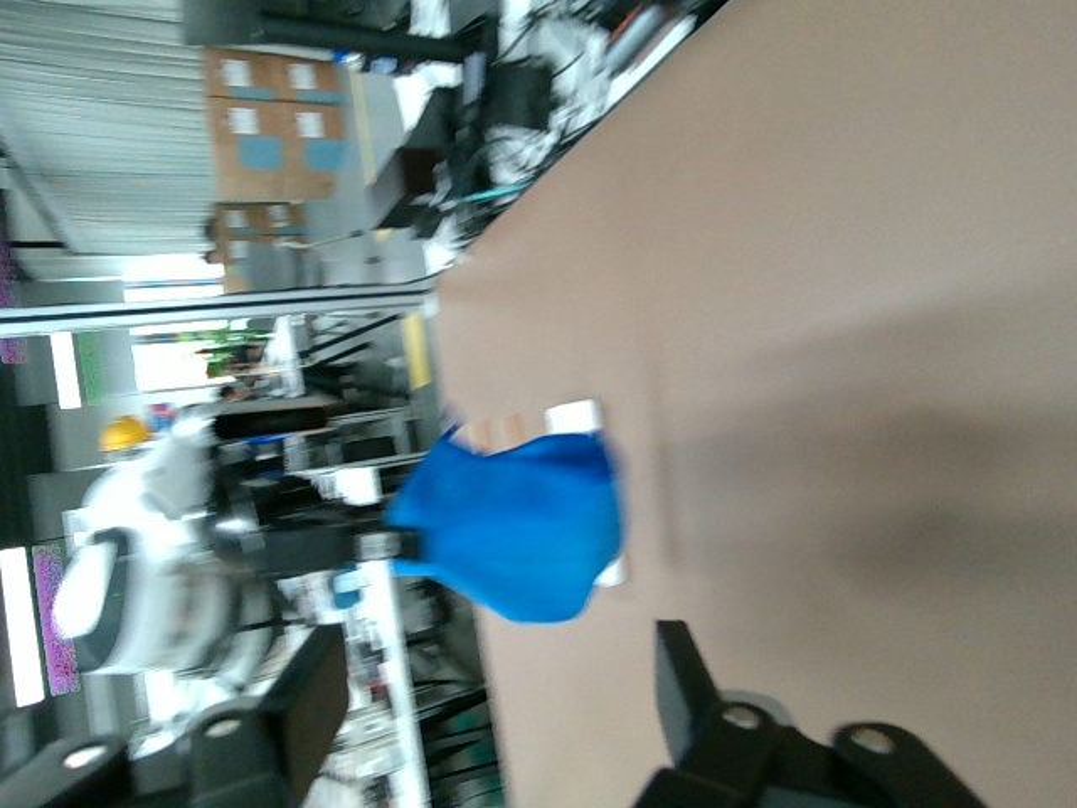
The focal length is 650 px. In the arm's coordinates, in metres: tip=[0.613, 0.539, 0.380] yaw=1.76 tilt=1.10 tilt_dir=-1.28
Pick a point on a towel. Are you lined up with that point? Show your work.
Towel: pixel (514, 527)
Going straight down, the gripper lands: right of the picture
Gap right in the picture ≈ -0.228 m
Gap up in the picture ≈ -0.072 m
Picture right, in the arm's axes = (cos(yaw), sin(yaw)) = (cos(1.76), sin(1.76)) = (-0.188, 0.982)
Picture up, in the arm's axes = (-sin(yaw), cos(yaw)) = (-0.982, -0.188)
Move = gap right × picture right + gap up × picture up = -0.228 × (-0.188, 0.982) + (-0.072) × (-0.982, -0.188) = (0.114, -0.210) m
Target = tip + move = (0.613, 0.539) + (0.114, -0.210) = (0.727, 0.329) m
Length of the move = √(0.114² + (-0.210)²) = 0.239 m
Lined up (within 0.02 m)? 0.239 ≥ 0.02, so no
